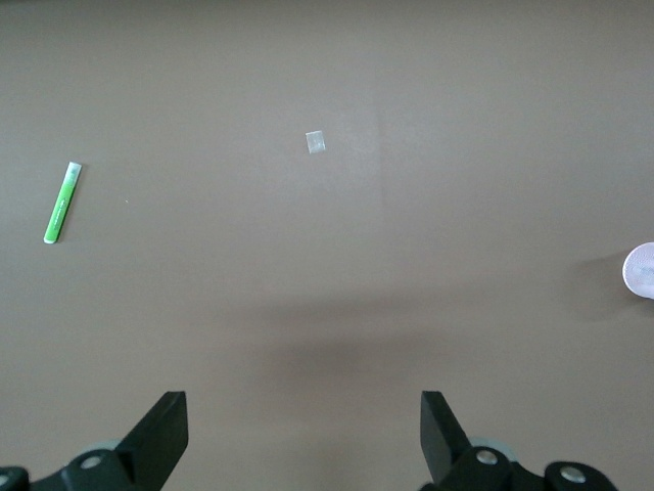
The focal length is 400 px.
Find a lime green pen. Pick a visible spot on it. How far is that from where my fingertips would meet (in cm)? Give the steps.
Where the fingertips would meet: at (305, 399), depth ≈ 16.4 cm
Lime green pen: at (66, 189), depth ≈ 59.1 cm
Forward = object depth − fingertip depth = 59.1 − 16.4 = 42.7 cm
Right of the fingertips ≈ -38.6 cm
Down from the fingertips ≈ -15.3 cm
Straight-line distance = √(forward² + right² + down²) = √(42.7² + (-38.6)² + (-15.3)²) = 59.6 cm
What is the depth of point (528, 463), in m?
0.60
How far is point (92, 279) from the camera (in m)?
0.61
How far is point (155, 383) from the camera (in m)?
0.62
